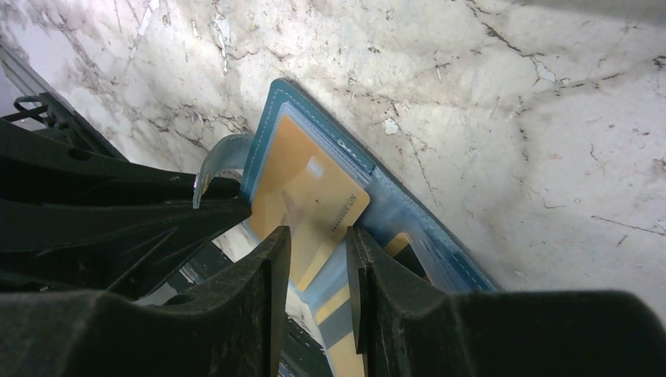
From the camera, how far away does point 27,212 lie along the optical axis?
133 millimetres

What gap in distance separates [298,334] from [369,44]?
18.8 centimetres

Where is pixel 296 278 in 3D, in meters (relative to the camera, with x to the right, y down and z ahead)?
(-0.022, 0.048, 0.187)

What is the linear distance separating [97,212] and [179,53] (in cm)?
10.3

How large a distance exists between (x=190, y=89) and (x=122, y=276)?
111 mm

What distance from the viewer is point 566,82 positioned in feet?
0.283

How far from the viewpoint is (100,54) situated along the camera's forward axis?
27.2 cm

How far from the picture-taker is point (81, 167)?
0.510 feet

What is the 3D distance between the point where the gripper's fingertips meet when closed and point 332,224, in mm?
8

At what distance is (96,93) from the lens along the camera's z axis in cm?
30.9

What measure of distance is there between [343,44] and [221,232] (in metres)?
0.124

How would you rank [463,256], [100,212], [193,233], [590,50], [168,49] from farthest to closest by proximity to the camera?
[168,49] > [193,233] > [100,212] > [463,256] > [590,50]

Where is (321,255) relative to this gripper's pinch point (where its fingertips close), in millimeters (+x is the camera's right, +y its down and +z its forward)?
(0, 13, 17)

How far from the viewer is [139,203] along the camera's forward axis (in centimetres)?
17.6

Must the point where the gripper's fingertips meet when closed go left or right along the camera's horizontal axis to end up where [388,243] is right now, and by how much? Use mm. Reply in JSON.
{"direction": "right", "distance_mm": 28}

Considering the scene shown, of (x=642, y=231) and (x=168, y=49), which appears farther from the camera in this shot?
(x=168, y=49)

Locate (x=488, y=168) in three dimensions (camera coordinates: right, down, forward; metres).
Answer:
(0.048, -0.007, 0.107)

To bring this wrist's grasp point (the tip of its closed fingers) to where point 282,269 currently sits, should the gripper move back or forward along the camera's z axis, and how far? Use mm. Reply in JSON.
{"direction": "back", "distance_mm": 29}

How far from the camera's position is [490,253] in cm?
11.6

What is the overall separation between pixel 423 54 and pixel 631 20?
0.050 meters

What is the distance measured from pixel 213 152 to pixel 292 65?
63 mm

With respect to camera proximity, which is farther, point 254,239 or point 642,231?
point 254,239

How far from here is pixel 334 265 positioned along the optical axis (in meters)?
0.161

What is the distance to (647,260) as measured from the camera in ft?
0.290

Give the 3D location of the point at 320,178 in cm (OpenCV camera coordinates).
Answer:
(-0.7, -0.5, 15.1)

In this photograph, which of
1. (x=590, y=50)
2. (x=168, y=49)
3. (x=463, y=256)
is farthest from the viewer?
(x=168, y=49)
